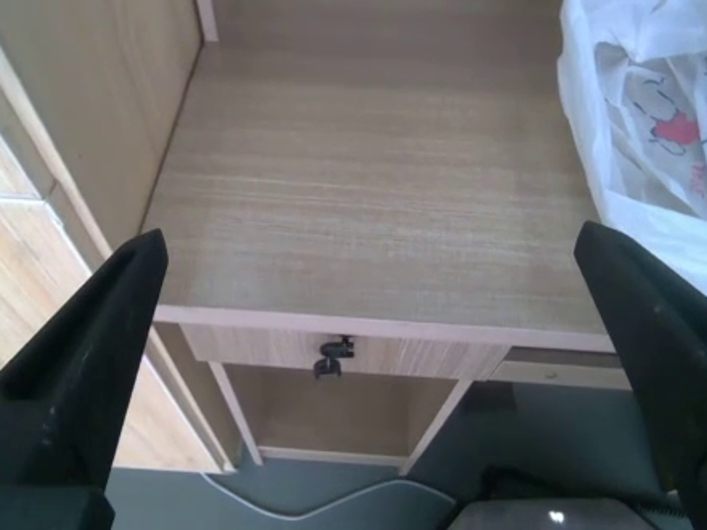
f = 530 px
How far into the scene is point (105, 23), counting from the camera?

0.346 metres

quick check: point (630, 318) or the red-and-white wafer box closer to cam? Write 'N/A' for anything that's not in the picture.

N/A

